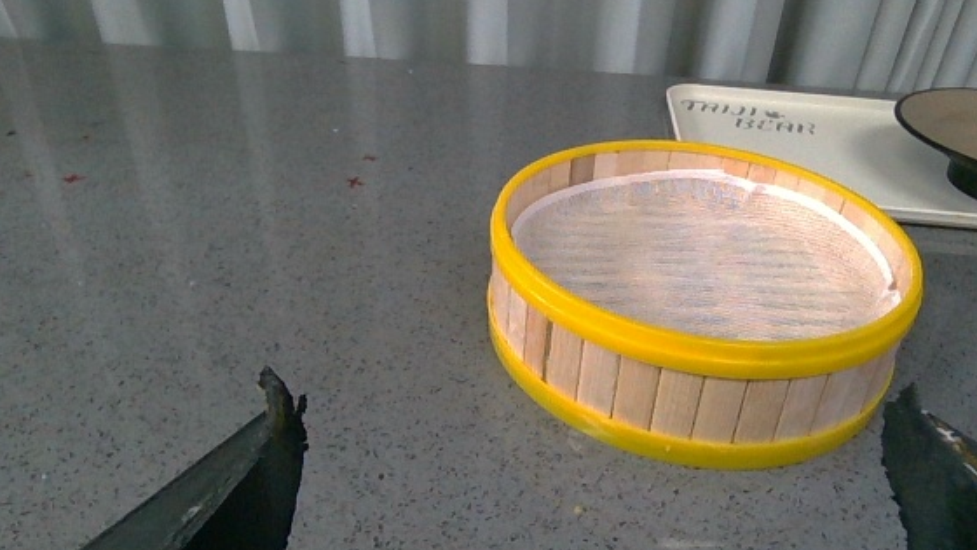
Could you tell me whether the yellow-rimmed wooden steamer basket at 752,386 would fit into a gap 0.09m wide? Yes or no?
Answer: No.
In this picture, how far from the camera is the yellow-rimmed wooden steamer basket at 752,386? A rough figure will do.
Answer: Depth: 28cm.
